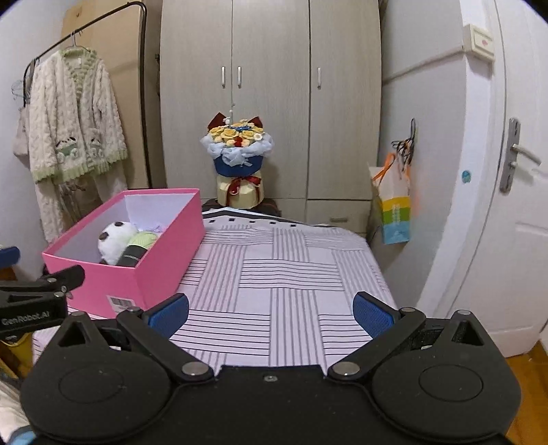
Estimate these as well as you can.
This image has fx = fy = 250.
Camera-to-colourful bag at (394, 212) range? about 78.9 centimetres
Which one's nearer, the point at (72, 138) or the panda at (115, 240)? the panda at (115, 240)
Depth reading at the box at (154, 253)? about 32.2 centimetres
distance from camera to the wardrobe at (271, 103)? about 103.4 centimetres
